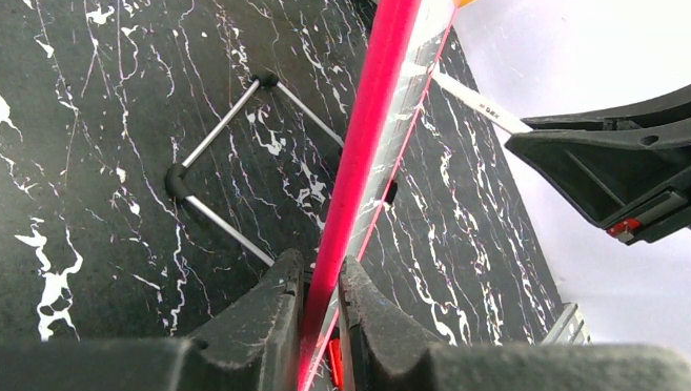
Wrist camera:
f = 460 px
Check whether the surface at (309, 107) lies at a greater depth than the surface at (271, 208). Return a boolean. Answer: True
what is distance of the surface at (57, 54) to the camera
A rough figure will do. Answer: 0.26 metres
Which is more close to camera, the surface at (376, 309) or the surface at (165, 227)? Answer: The surface at (376, 309)
